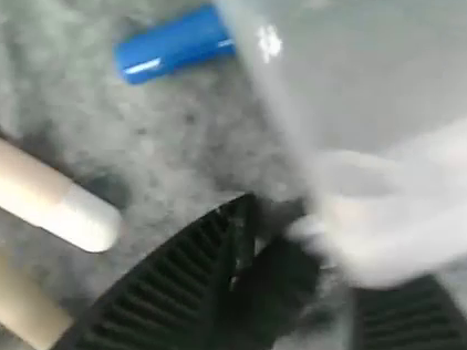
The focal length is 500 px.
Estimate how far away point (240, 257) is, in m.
0.12
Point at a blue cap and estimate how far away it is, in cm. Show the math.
Position in the image: (174, 42)
Opposite edges: (116, 61), (226, 28)
Apparent size = sqrt((226 - 116)**2 + (61 - 28)**2) = 115 px
True size ~ 2.6 cm
Distance = focal length * true size / apparent size = 500 * 2.6 / 115 = 11.3 cm
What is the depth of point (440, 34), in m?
0.12
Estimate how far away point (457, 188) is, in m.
0.14
